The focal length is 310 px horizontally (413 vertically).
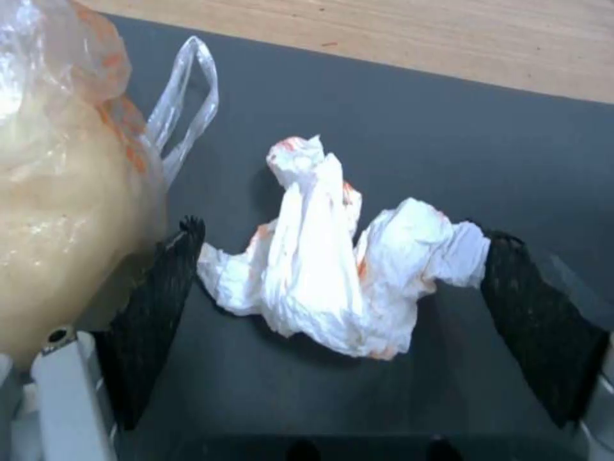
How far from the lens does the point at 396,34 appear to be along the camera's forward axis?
0.25 m

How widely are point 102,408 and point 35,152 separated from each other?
0.05 m

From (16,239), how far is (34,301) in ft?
0.04

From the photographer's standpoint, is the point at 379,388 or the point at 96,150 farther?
the point at 379,388

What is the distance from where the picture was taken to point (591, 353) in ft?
0.23

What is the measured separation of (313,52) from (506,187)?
0.446 ft

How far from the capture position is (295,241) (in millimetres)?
104

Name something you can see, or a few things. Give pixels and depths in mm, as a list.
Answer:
- bag (58, 212): 78 mm
- crumpled white tissue (332, 275): 100 mm

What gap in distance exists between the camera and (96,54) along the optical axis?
0.09 meters

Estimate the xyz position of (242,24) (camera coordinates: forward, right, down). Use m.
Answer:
(0.217, -0.045, -0.108)

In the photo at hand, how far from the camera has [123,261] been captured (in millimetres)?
93

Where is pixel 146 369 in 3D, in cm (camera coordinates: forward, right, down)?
(8.3, -4.3, 2.8)

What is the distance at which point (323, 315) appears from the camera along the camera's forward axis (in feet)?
0.32

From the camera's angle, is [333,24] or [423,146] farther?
[333,24]

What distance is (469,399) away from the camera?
0.386ft

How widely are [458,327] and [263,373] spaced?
83 mm

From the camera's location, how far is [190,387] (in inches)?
4.16

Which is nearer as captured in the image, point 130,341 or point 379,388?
point 130,341
